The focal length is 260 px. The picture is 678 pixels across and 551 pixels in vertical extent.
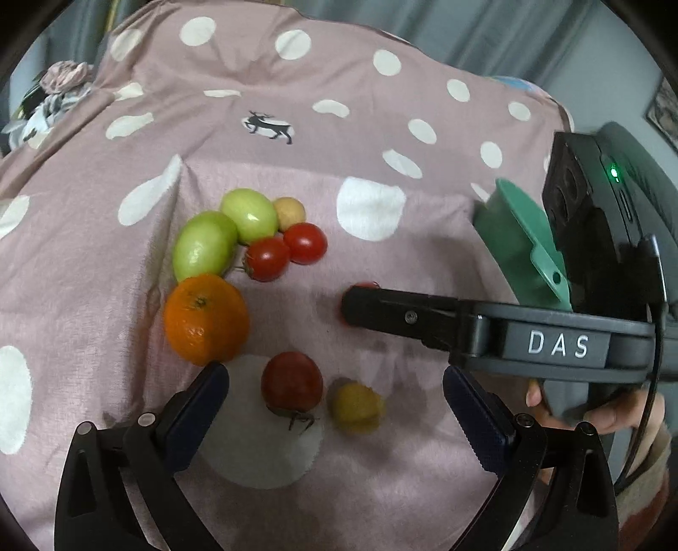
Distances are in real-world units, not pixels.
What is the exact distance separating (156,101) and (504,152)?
0.710m

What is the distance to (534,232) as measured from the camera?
0.312m

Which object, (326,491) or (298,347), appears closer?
(326,491)

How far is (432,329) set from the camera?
88 mm

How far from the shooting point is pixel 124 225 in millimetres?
132

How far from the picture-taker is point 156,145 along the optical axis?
0.183m

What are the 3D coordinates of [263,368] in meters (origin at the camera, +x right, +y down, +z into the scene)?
(-0.037, 0.041, 0.126)

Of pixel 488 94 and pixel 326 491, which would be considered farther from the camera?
pixel 488 94

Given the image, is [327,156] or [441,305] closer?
[441,305]

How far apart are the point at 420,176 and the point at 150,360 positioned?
1.223 ft

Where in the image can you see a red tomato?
(291, 382)

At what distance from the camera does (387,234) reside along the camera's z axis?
0.736 feet

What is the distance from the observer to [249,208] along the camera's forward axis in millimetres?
151

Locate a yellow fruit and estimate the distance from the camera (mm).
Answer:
(356,407), 111 mm

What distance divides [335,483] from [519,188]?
39.4 centimetres

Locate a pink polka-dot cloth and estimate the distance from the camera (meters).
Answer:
(382, 127), 0.396 meters

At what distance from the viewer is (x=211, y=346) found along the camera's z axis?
0.099 meters

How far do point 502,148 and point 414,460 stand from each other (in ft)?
2.182

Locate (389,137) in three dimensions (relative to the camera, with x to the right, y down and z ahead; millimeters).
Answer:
(89, -254, 383)

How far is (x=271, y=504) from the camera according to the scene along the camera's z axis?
0.277 ft

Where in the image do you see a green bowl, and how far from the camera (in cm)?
[521,246], 19.8 cm

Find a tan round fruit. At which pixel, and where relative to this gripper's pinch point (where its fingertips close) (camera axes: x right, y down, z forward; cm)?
(289,212), offset (-3.3, -8.7, 4.3)
